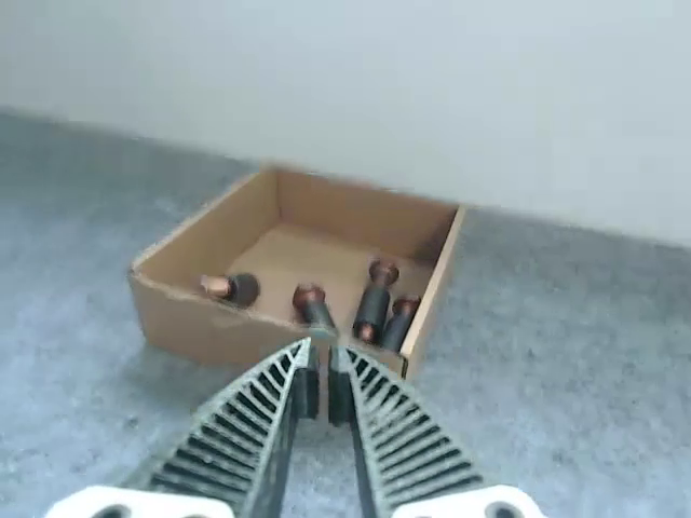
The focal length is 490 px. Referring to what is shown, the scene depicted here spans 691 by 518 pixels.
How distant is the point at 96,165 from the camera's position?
0.461 m

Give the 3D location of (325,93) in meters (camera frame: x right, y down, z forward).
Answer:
(-0.029, -0.148, 0.433)

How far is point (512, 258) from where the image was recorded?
1.237 ft

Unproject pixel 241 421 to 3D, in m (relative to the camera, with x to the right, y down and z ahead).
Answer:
(-0.023, 0.032, 0.097)

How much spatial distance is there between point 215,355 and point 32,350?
103mm

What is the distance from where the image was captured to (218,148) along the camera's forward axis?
0.500 meters

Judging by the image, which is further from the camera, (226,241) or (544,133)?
(544,133)

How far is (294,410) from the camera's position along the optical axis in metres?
0.111

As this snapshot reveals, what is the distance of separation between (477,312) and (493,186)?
151 millimetres

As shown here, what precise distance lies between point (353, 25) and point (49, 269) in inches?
11.46

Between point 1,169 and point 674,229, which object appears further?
point 1,169

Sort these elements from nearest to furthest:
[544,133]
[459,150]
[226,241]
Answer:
[226,241]
[544,133]
[459,150]

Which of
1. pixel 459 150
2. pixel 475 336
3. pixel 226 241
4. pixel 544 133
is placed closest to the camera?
pixel 475 336

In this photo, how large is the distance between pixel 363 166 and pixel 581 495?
1.058ft

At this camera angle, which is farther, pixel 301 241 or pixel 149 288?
pixel 301 241

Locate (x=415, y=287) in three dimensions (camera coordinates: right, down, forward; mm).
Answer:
(39, 19, 334)

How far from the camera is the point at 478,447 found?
9.34 inches

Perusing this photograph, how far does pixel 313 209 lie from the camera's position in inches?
14.72

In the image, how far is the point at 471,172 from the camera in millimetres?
427

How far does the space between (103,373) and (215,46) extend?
12.39 inches

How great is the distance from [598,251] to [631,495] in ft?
0.710

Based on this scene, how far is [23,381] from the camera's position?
0.251 metres

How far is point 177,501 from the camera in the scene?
7.0 centimetres
